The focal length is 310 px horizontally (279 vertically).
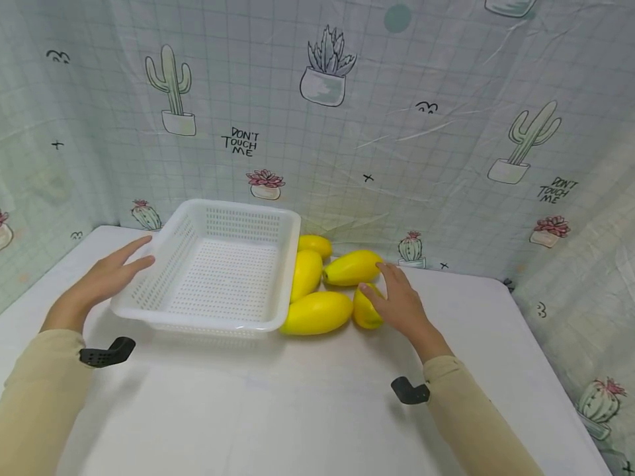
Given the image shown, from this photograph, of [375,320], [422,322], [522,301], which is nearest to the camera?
[422,322]

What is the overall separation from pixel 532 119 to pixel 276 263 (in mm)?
568

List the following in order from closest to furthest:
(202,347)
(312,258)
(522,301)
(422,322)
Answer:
(422,322) < (202,347) < (312,258) < (522,301)

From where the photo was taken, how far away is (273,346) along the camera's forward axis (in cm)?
54.4

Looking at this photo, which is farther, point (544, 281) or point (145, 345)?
point (544, 281)

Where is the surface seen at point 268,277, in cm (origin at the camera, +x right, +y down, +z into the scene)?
(-10.7, 9.4, 67.3)

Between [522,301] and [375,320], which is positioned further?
[522,301]

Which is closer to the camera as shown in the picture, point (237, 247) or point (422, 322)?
point (422, 322)

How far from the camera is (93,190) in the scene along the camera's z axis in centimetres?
69.7

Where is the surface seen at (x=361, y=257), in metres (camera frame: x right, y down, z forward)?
(0.093, 0.045, 0.658)

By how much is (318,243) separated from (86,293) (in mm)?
442

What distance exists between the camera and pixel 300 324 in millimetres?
563

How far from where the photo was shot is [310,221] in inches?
28.23

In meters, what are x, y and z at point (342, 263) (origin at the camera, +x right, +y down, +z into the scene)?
(0.053, 0.060, 0.655)

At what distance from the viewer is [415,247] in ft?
2.46

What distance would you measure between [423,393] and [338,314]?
0.670 feet

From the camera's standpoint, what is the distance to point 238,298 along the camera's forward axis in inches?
24.33

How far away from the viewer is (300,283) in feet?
2.00

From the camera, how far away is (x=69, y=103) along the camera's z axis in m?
0.57

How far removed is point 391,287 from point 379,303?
38mm

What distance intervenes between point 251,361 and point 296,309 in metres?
0.12

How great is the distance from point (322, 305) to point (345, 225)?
0.753 ft

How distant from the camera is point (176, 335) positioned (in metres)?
0.53
